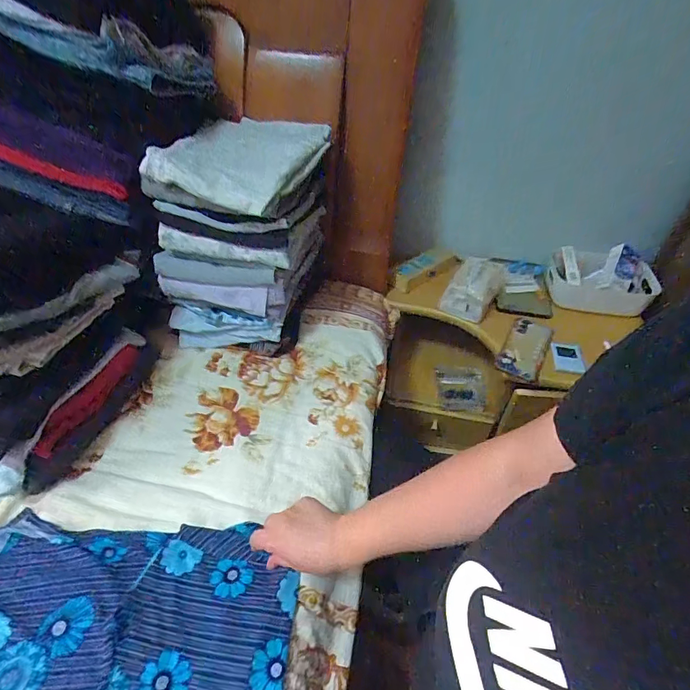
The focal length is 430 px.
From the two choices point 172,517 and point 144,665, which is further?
point 172,517

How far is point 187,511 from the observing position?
55.6 cm

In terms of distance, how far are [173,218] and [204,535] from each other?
451 mm

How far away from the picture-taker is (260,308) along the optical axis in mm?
706

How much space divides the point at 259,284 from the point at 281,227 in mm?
101

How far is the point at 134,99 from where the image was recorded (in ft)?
1.913

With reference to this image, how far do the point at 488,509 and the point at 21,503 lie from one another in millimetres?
574

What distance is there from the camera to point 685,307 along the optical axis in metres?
0.267

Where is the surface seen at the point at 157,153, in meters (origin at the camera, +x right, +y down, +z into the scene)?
(-0.264, -0.269, 0.608)

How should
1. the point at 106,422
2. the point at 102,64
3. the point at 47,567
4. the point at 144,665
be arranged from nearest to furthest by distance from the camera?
the point at 144,665 < the point at 47,567 < the point at 102,64 < the point at 106,422

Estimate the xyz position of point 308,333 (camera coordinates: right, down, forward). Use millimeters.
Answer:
(-68, -21, 797)

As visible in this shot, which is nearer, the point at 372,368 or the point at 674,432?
the point at 674,432

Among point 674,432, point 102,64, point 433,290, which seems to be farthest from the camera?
point 433,290

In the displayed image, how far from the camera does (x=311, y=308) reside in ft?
2.747

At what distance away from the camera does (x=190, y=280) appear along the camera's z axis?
699 millimetres

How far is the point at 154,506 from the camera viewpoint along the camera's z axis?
560 mm

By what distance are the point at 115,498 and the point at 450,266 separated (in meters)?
0.842

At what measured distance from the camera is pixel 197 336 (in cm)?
76.2

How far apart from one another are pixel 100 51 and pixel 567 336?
3.227 ft

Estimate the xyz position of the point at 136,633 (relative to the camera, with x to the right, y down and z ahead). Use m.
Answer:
(-0.216, 0.299, 0.449)

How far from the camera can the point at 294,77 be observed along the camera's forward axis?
0.897 metres

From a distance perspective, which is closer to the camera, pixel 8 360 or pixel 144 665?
pixel 144 665

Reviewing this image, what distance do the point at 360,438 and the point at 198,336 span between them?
34.2 centimetres
